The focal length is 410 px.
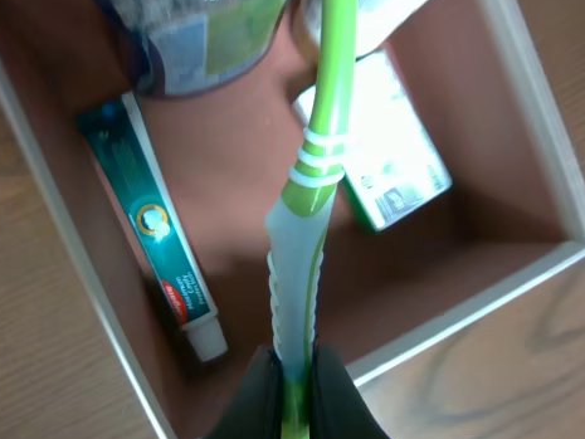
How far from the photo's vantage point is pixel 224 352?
0.221 meters

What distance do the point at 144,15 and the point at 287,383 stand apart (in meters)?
0.121

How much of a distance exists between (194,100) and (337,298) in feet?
0.461

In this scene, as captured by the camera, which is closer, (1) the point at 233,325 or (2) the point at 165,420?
(2) the point at 165,420

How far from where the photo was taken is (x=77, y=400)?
213mm

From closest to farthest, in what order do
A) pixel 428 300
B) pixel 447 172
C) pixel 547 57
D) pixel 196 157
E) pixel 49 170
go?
pixel 49 170
pixel 428 300
pixel 196 157
pixel 447 172
pixel 547 57

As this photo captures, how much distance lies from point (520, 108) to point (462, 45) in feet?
0.137

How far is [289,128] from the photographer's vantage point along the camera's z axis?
239 mm

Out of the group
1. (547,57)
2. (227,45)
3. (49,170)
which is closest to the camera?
(49,170)

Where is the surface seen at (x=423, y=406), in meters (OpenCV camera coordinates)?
(0.082, 0.117, 0.255)

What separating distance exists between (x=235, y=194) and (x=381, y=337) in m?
0.111

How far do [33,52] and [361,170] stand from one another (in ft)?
0.600

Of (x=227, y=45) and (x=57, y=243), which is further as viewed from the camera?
(x=57, y=243)

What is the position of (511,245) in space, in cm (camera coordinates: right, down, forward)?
(11.4, 1.4, 21.4)

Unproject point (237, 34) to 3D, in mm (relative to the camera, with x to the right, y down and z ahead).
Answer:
(-22, -73, 161)

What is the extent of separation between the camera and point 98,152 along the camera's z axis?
21.1 centimetres

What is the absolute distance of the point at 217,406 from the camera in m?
0.173

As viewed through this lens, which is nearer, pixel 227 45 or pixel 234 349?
pixel 227 45

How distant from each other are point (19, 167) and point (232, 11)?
0.146 meters

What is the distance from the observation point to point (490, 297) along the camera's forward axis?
172mm

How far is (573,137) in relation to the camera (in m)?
0.283

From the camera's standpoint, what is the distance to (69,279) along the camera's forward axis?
0.698 feet

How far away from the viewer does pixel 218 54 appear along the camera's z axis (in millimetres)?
171
